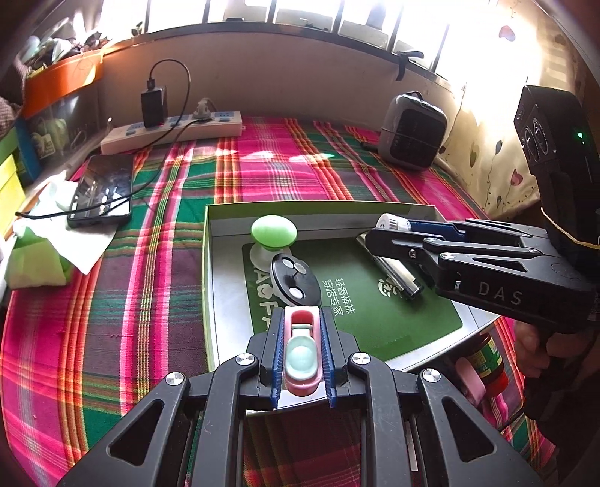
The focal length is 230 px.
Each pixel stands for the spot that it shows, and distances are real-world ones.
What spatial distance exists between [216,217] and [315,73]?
1.418 ft

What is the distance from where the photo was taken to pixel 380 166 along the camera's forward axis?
1.165 feet

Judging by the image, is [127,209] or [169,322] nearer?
[169,322]

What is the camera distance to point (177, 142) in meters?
0.302

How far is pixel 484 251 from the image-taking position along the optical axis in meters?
0.086

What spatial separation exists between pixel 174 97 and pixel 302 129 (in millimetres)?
296

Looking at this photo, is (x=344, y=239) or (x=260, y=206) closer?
(x=260, y=206)

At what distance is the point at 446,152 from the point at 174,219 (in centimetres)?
69.3

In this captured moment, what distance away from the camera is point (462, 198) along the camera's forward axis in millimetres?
371

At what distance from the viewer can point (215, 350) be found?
0.403 ft

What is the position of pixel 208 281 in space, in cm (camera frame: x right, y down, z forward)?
(-5.9, 1.8, 14.0)

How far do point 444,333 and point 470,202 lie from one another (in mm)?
347

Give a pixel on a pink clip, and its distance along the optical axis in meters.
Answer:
(302, 357), 0.103 meters

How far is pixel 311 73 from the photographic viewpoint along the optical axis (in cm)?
38.7

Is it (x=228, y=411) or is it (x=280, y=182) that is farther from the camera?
(x=280, y=182)

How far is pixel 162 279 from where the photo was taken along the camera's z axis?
15.8 cm

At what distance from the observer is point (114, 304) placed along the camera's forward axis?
0.134 meters

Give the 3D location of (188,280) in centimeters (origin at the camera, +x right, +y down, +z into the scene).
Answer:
(-8.4, 2.0, 16.2)
